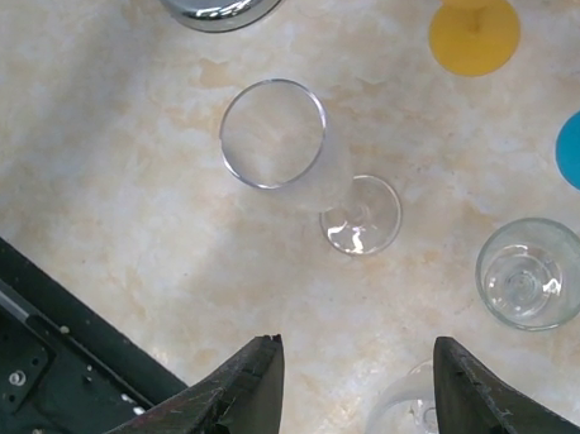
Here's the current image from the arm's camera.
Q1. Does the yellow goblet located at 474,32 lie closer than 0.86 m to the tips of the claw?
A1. Yes.

